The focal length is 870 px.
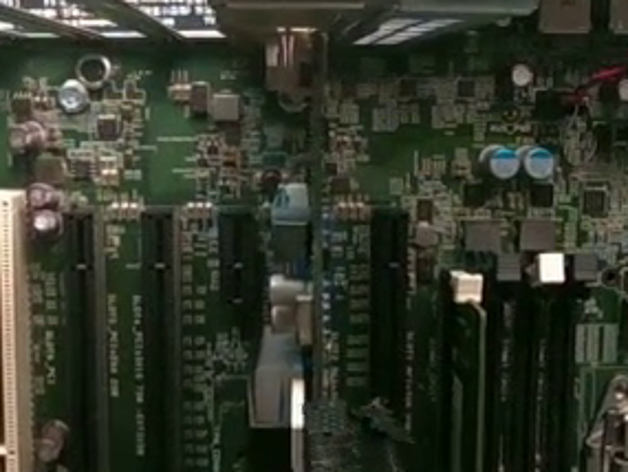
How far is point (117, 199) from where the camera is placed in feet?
0.766

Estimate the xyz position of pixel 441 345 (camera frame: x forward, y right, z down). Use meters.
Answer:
(0.244, 0.035, 0.030)

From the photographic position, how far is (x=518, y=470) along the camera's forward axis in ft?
0.816

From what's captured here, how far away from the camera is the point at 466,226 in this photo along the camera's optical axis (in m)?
0.237

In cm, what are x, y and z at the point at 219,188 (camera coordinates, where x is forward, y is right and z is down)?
(23.5, -2.6, -1.3)

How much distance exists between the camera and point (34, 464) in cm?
24.2

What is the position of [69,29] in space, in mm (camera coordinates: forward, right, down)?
(190, -55, -46)

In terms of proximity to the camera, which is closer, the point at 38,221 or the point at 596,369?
the point at 38,221

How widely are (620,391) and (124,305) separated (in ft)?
0.460

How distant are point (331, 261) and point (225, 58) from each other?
6.2cm

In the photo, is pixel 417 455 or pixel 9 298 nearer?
pixel 9 298

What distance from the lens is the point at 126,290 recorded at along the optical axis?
9.34 inches

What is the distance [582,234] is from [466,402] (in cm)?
5.6

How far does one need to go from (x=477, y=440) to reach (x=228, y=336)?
0.072m

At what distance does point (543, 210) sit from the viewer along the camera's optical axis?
240mm

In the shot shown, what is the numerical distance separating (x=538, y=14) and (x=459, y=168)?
0.046m

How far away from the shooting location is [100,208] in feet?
0.765

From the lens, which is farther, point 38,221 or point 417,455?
point 417,455

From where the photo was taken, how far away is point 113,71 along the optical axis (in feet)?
0.747

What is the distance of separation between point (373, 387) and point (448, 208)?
53 mm

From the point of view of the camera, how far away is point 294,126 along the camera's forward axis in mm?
233
